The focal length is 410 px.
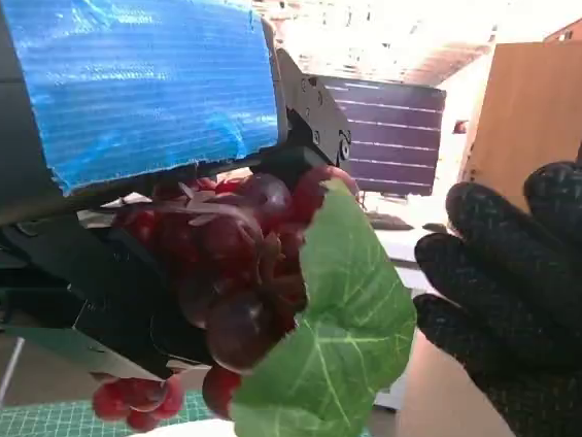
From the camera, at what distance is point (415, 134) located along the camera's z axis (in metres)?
1.334

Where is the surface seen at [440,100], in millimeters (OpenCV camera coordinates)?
(477, -377, 1306)

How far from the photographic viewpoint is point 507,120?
3.947 metres

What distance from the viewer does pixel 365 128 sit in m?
1.324

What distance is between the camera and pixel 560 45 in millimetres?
3689

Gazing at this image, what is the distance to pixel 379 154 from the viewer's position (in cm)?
134.8

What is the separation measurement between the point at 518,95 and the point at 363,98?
10.925ft

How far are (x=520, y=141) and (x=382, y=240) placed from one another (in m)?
3.359

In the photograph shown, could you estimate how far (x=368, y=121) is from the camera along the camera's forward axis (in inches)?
51.94

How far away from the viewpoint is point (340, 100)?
4.267 feet

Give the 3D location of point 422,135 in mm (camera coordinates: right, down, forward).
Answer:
(431, -271, 1334)

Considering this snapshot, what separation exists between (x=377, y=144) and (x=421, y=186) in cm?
21.0

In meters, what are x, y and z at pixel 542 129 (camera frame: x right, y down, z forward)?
(2.307, -0.817, 3.743)

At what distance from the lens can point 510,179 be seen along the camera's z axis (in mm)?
3885

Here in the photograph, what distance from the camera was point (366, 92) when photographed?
1299 mm
